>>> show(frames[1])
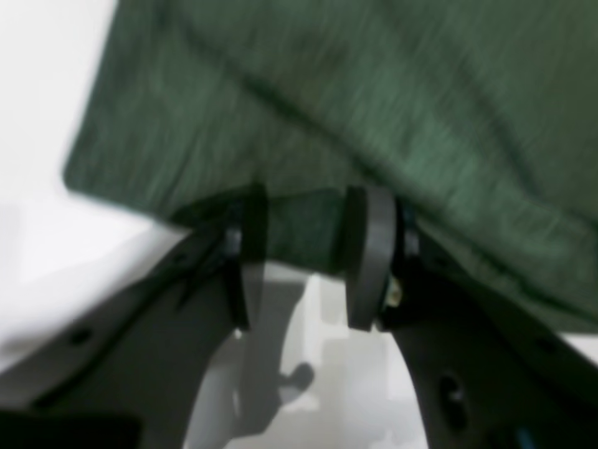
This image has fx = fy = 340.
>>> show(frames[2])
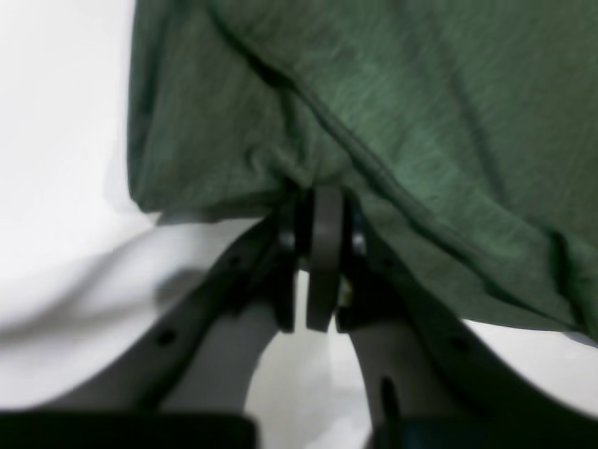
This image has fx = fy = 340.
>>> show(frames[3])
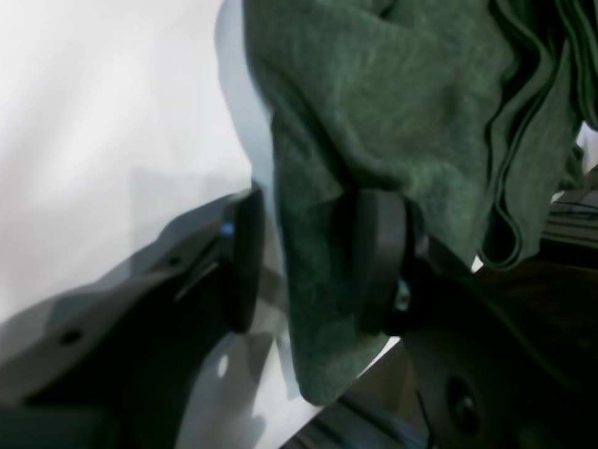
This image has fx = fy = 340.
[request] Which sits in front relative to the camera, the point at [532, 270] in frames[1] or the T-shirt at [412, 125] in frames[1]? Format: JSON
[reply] {"value": "T-shirt at [412, 125] in frames[1]"}
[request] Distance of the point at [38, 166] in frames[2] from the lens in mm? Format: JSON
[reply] {"value_mm": 102}
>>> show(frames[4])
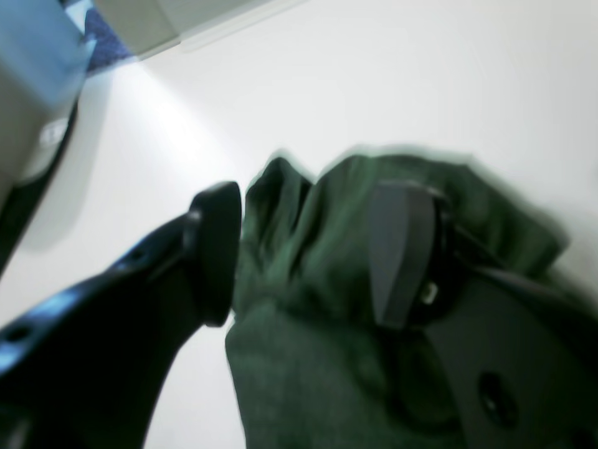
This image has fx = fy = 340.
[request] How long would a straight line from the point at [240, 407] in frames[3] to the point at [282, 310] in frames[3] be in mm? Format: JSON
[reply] {"value_mm": 40}
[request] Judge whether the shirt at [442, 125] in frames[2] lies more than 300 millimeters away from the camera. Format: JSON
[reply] {"value": false}
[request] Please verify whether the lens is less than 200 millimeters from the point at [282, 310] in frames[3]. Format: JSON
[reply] {"value": true}
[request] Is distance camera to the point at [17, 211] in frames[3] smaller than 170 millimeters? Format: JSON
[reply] {"value": true}
